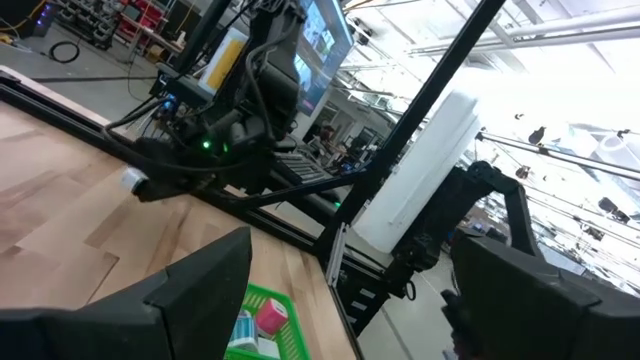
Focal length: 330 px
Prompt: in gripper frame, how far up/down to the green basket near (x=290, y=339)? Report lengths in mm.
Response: Down by 242 millimetres

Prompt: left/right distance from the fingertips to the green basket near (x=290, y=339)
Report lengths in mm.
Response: Left by 48 millimetres

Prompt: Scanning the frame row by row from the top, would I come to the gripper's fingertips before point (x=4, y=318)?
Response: Yes

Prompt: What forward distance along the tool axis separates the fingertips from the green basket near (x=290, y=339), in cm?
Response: Approx. 19.3 centimetres

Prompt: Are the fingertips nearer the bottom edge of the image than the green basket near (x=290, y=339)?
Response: No

